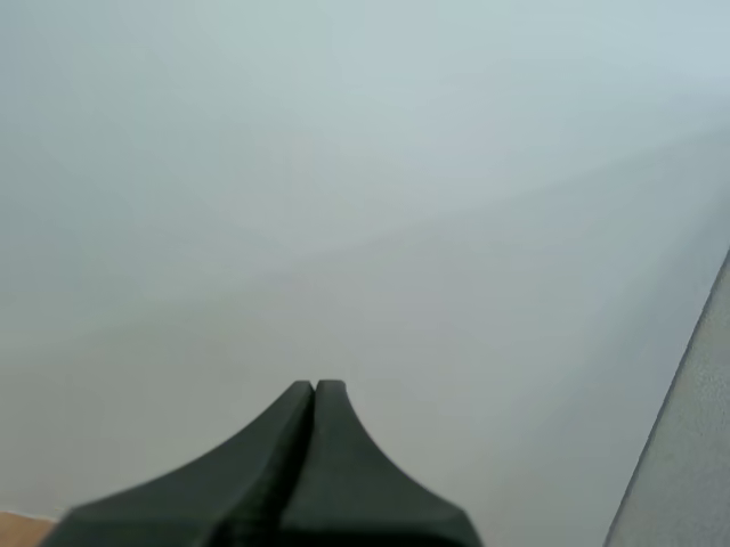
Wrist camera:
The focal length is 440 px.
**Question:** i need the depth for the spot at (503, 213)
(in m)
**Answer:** Looks like 0.409 m.

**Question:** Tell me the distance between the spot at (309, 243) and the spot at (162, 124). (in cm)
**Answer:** approx 15.7 cm

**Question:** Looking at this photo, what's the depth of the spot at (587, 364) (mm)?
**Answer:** It's roughly 454 mm from the lens.

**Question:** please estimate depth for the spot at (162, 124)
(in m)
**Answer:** Roughly 0.367 m.

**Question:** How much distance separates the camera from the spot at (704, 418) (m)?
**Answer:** About 0.428 m.

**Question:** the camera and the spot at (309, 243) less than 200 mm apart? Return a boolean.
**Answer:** false

